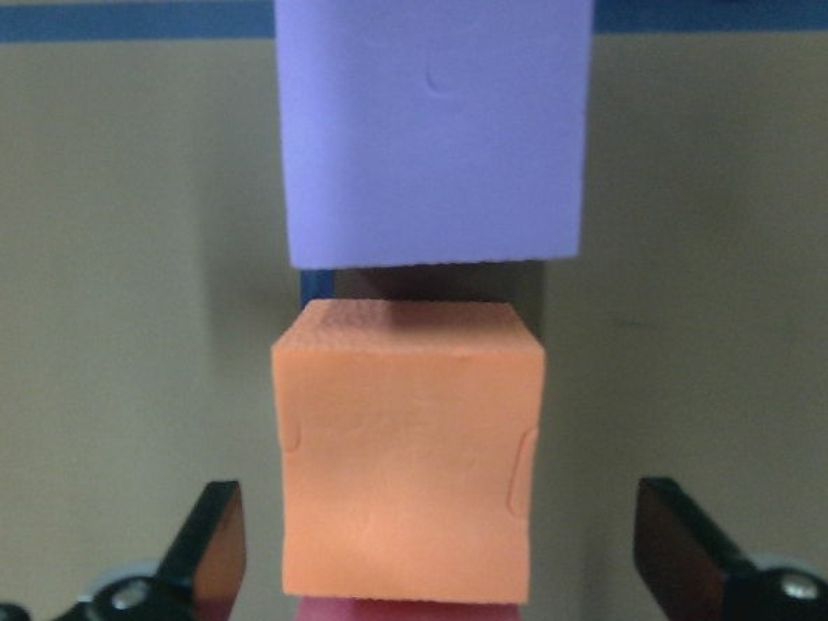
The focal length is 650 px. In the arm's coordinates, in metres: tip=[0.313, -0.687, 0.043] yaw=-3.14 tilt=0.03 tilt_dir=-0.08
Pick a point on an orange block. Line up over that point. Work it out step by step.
Orange block: at (410, 402)
Going straight down, the gripper lands at: (439, 492)
Gap right in the picture ≈ -0.007 m
Gap up in the picture ≈ 0.028 m
Picture right, in the arm's axes = (cos(yaw), sin(yaw)) = (cos(-3.14), sin(-3.14)) = (-1.000, -0.002)
Picture up, in the arm's axes = (-sin(yaw), cos(yaw)) = (0.002, -1.000)
Move = gap right × picture right + gap up × picture up = -0.007 × (-1.000, -0.002) + 0.028 × (0.002, -1.000) = (0.007, -0.028) m
New position = tip + move = (0.313, -0.687) + (0.007, -0.028) = (0.320, -0.715) m
Distance to move = √(0.007² + (-0.028)²) = 0.029 m
Lined up already (within 0.02 m)? 0.029 ≥ 0.02, so no
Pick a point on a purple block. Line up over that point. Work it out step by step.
Purple block: at (434, 112)
Going straight down, the gripper lands at: (439, 492)
Gap right in the picture ≈ -0.001 m
Gap up in the picture ≈ 0.086 m
Picture right, in the arm's axes = (cos(yaw), sin(yaw)) = (cos(-3.14), sin(-3.14)) = (-1.000, -0.002)
Picture up, in the arm's axes = (-sin(yaw), cos(yaw)) = (0.002, -1.000)
Move = gap right × picture right + gap up × picture up = -0.001 × (-1.000, -0.002) + 0.086 × (0.002, -1.000) = (0.001, -0.086) m
New position = tip + move = (0.313, -0.687) + (0.001, -0.086) = (0.314, -0.773) m
Distance to move = √(0.001² + (-0.086)²) = 0.086 m
Lined up already (within 0.02 m)? 0.086 ≥ 0.02, so no
